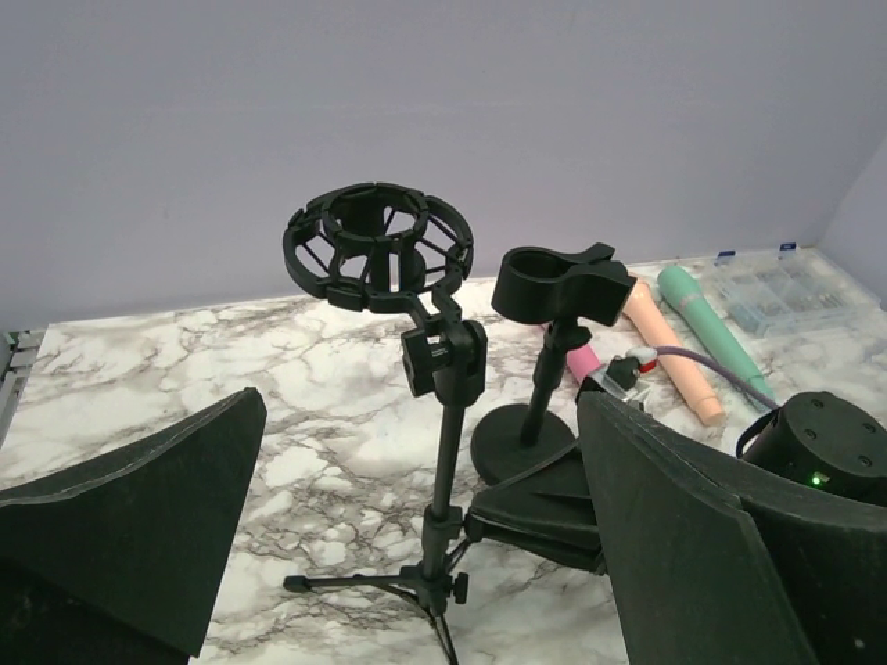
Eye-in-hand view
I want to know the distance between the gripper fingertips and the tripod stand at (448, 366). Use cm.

8.0

